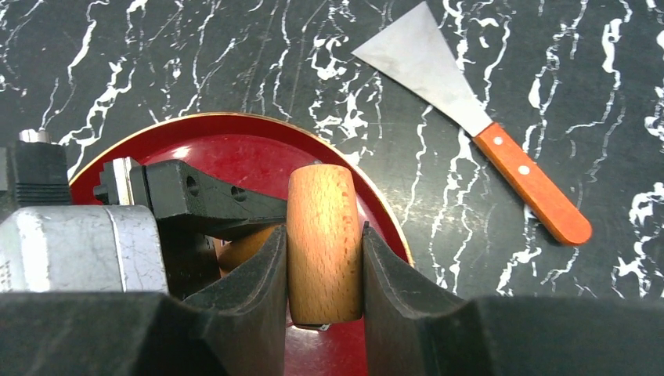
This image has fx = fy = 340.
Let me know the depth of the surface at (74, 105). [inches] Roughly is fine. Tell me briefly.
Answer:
Close to 12 inches.
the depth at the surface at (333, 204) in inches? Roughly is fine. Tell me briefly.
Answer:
Roughly 5 inches.
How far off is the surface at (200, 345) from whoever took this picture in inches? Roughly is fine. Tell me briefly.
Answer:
2 inches, roughly.
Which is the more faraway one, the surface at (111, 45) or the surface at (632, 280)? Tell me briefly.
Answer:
Looks like the surface at (111, 45).
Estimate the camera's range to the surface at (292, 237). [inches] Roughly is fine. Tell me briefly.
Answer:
I'd estimate 5 inches.
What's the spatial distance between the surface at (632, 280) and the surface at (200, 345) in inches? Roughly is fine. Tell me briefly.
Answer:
Estimated: 13 inches.
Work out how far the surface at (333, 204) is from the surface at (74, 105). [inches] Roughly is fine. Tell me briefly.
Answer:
It's about 12 inches.
